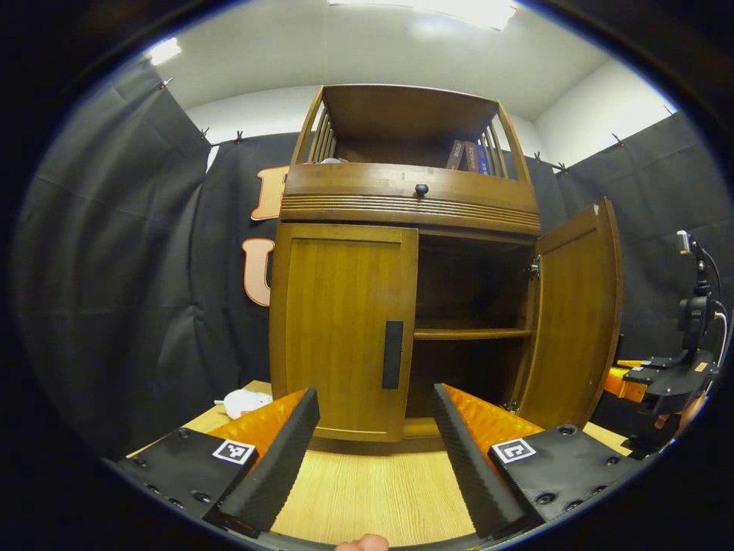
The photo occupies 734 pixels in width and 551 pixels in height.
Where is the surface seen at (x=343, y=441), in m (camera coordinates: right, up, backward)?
(-0.067, -0.501, -0.508)

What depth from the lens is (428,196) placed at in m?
0.458

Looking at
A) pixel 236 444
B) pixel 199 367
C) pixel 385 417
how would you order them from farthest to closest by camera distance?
pixel 199 367
pixel 385 417
pixel 236 444

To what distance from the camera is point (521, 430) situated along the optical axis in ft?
0.236

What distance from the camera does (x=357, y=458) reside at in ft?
1.417

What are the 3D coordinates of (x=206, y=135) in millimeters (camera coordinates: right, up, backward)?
(-956, 944, -981)

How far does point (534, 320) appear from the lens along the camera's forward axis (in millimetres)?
419

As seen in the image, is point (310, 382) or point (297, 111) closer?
point (310, 382)

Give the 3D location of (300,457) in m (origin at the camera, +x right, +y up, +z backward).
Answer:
(-0.035, -0.105, -0.088)

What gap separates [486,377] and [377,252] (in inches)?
21.91

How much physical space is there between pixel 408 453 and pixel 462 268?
26.56 inches

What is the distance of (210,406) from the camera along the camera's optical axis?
803 mm

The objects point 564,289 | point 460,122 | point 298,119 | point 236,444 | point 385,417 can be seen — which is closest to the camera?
point 236,444

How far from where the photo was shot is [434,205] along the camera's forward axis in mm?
455

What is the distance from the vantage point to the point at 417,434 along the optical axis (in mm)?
456

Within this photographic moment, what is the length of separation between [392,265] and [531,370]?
15.53 inches

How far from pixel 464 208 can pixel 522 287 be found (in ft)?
0.836

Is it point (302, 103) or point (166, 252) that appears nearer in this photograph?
point (166, 252)

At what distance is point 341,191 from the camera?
0.469m

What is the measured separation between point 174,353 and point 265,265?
1.976 ft

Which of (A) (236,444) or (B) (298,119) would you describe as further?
(B) (298,119)

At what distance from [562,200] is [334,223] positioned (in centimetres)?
125.1

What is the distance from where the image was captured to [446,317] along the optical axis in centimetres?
76.7
